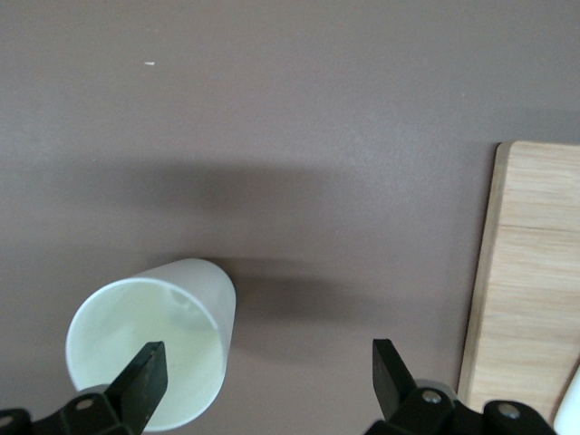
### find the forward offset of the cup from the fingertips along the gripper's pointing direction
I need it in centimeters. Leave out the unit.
7.8

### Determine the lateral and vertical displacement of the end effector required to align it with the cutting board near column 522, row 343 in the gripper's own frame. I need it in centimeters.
16.0 right; 2.7 down

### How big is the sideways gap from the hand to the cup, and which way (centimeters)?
6.7 left

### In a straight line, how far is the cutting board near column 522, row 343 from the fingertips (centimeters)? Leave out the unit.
17.1

